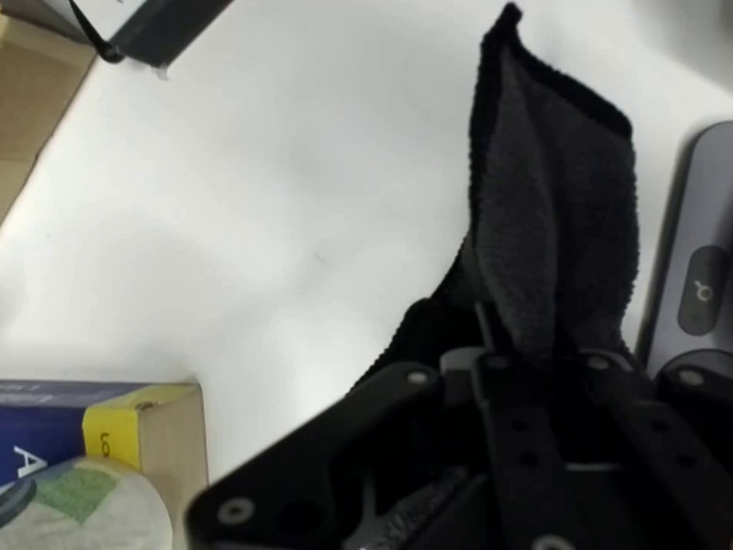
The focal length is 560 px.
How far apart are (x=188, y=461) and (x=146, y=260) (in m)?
0.092

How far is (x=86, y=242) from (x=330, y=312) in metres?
0.122

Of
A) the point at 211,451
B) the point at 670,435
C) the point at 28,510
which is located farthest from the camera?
the point at 211,451

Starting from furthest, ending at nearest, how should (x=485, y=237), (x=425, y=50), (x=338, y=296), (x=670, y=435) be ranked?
1. (x=338, y=296)
2. (x=425, y=50)
3. (x=485, y=237)
4. (x=670, y=435)

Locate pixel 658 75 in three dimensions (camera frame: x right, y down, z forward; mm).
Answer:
(106, -73, 196)

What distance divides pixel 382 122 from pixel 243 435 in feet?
0.499

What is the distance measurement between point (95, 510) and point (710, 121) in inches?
9.99

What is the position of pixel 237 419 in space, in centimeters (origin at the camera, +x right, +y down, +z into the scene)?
(-5.9, 6.6, 26.1)

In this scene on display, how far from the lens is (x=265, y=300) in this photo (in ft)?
0.820

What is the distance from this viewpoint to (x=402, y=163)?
226 millimetres

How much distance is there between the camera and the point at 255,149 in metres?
0.243

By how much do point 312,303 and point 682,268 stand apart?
0.146m

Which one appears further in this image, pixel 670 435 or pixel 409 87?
pixel 409 87

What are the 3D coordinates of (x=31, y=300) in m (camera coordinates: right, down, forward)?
(-0.161, 0.012, 0.284)

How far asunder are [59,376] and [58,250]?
6.2cm

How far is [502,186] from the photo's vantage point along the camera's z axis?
13.3cm

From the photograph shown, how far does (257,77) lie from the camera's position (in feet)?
0.785

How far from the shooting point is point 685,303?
195mm

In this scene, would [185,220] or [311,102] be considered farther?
[185,220]

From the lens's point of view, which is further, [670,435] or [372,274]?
[372,274]

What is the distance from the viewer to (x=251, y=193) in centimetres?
24.6

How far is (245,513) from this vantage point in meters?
0.085

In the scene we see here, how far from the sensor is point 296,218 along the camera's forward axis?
0.241 metres
